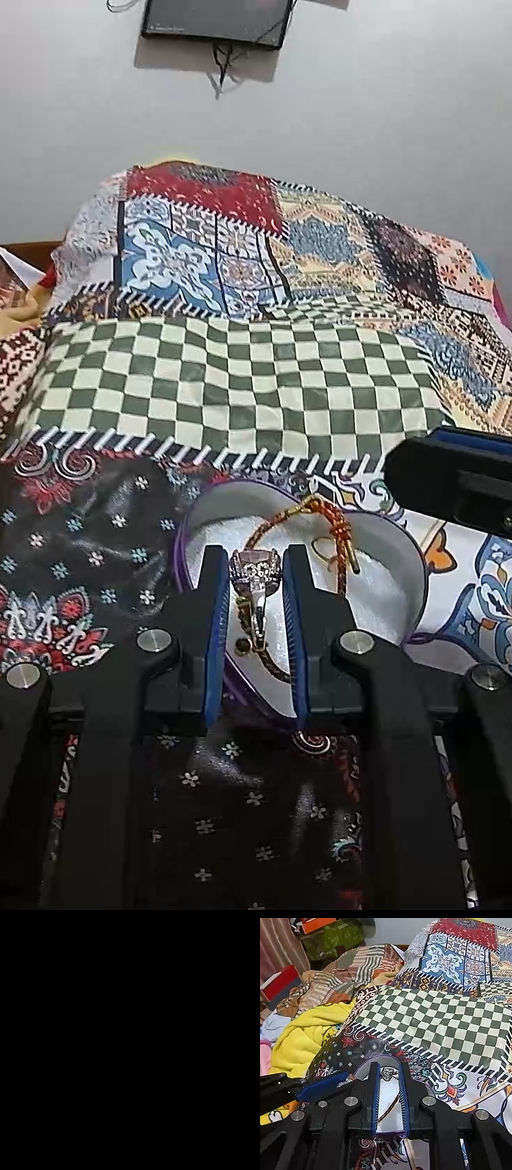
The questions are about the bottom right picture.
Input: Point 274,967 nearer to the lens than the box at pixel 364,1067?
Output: no
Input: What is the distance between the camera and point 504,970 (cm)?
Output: 36.9 centimetres
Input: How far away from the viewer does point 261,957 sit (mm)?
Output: 1121 millimetres
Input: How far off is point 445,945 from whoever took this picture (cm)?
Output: 43.4 centimetres
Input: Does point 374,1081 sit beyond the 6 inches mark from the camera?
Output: no
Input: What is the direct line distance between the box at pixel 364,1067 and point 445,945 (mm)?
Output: 444 millimetres
